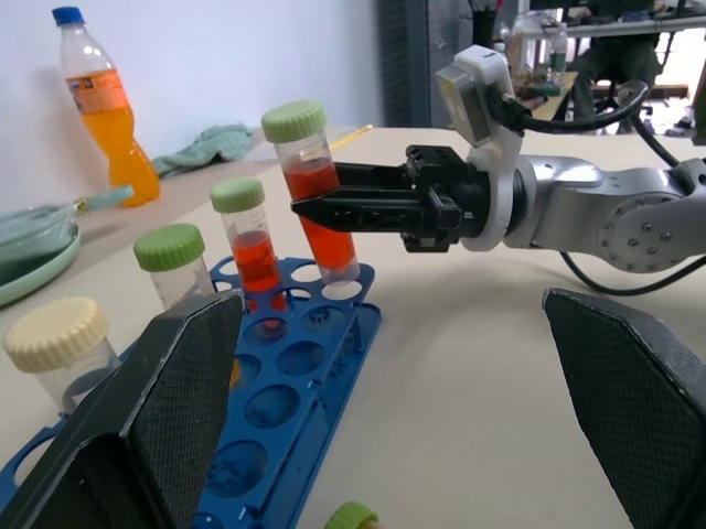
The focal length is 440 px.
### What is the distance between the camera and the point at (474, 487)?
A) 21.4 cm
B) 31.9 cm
A

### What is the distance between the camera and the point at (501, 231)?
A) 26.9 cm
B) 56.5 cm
A

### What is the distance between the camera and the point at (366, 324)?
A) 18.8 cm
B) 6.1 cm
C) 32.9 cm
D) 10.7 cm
C

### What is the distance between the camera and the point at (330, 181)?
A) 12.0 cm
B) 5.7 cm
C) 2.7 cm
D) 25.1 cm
D

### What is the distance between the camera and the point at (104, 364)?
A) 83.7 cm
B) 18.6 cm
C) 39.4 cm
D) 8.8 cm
B

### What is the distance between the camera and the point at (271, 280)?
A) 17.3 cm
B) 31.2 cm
B

